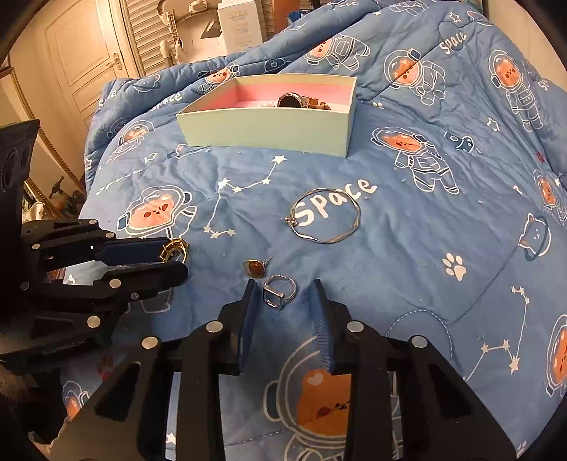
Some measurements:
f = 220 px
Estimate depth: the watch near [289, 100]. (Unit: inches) It's 9.2in away.
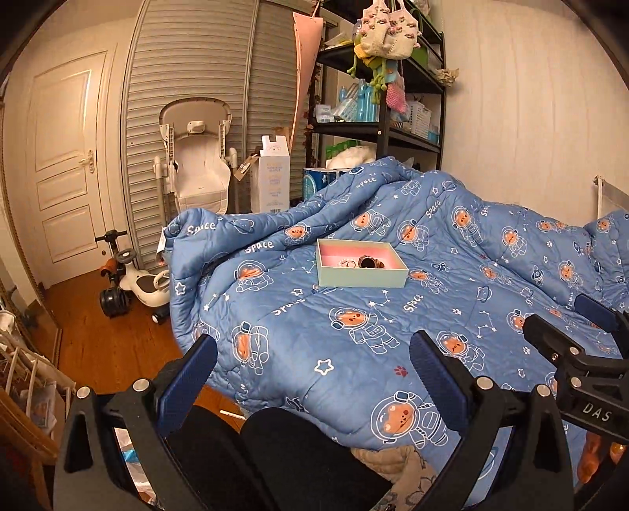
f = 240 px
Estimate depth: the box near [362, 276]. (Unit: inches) It's 20.1in away.
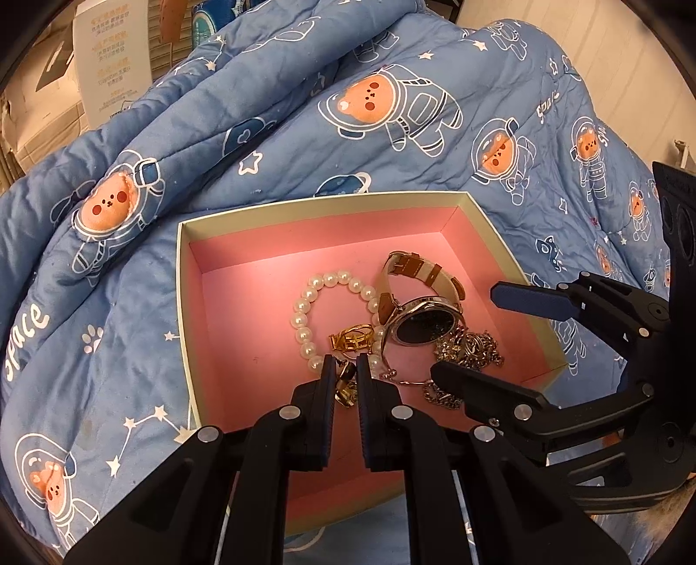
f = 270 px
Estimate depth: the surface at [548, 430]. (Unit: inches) It's 2.4in away.
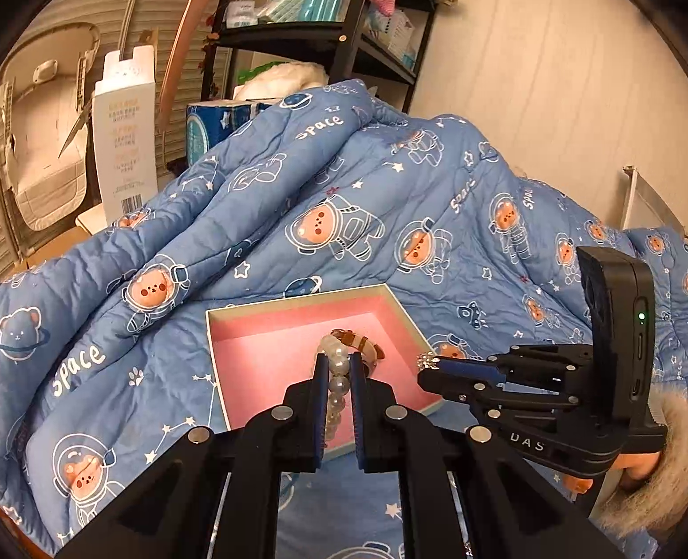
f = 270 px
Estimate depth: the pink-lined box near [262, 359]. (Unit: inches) It's 10.0in away.
